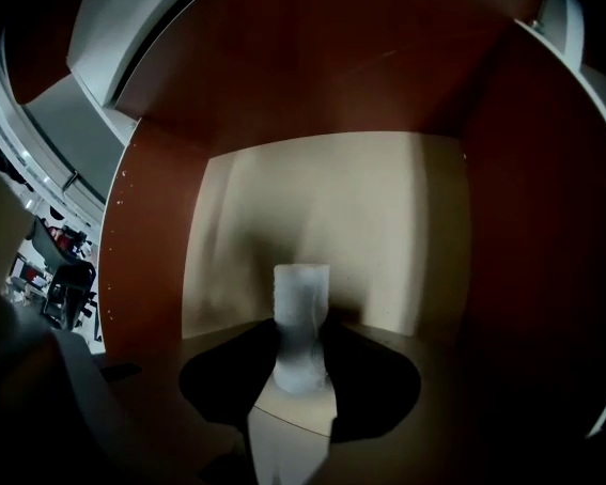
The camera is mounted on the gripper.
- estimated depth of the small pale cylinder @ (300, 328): 10 centimeters.
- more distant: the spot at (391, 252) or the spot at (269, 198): The spot at (269, 198).
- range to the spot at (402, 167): 12 centimeters.
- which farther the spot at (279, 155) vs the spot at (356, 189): The spot at (279, 155).
